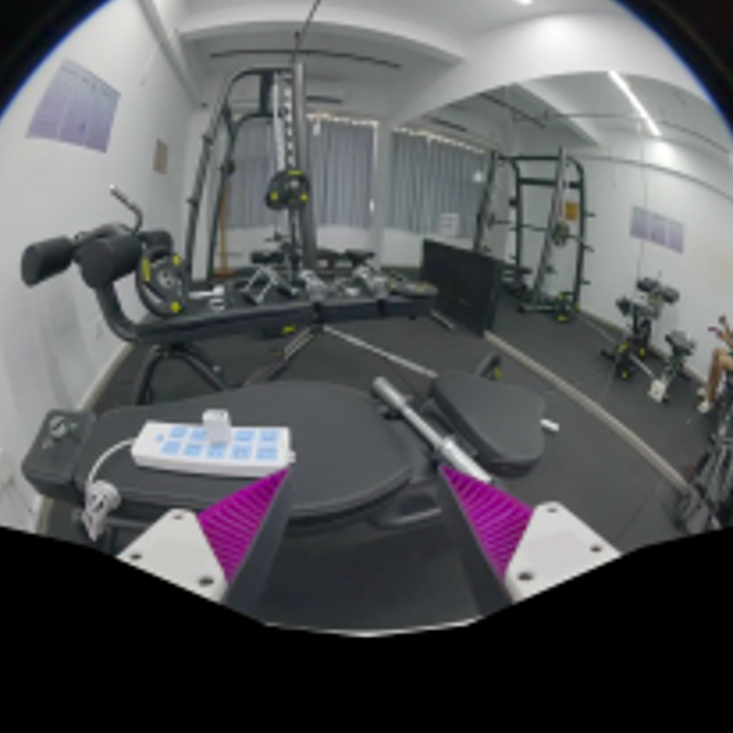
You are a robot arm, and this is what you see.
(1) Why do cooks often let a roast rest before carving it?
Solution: Resting lets the juices settle back into the meat, so less runs out when it is cut.
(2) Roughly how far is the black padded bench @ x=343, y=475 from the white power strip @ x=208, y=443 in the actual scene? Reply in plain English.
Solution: As the crow flies, the black padded bench @ x=343, y=475 to the white power strip @ x=208, y=443 is 0.24 metres.
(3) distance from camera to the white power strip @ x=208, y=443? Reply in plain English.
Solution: The picture puts the white power strip @ x=208, y=443 at a depth of 0.48 metres.
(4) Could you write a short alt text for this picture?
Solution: A wide-angle view of a small gym with exercise equipment, seen from just behind a two-fingered gripper.
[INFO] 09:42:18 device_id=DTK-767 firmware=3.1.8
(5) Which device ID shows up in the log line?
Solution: DTK-767
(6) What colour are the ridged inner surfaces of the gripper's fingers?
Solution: They are bright magenta-purple.
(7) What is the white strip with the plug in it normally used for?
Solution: Powering several electrical devices at once
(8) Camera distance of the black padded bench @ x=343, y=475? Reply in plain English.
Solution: From the viewpoint of this photo, the black padded bench @ x=343, y=475 is 0.48 metres away.
